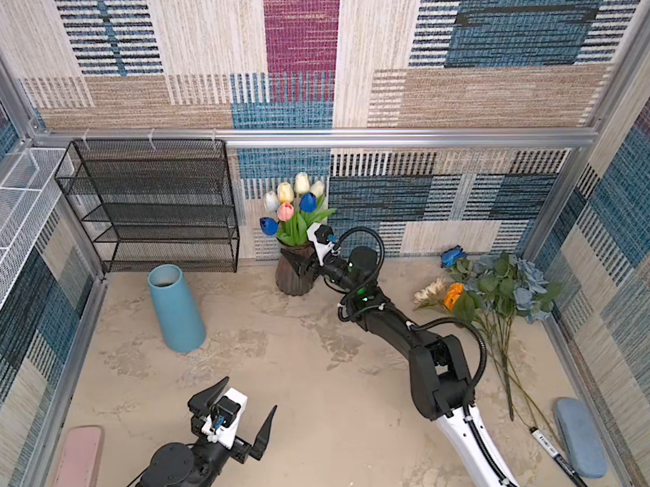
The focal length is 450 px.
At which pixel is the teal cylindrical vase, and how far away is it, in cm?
(178, 314), 96.6 cm
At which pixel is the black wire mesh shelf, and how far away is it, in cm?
(143, 206), 113.0 cm
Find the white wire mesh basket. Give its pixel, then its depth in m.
(29, 193), 0.895 m
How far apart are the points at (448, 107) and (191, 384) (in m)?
0.823
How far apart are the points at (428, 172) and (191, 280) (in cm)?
66.9
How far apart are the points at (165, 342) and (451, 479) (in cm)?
68.6
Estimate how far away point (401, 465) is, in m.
0.878
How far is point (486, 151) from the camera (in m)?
1.044
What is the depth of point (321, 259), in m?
0.975
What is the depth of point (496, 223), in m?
1.212
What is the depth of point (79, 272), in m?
1.182
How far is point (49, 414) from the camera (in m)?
1.003
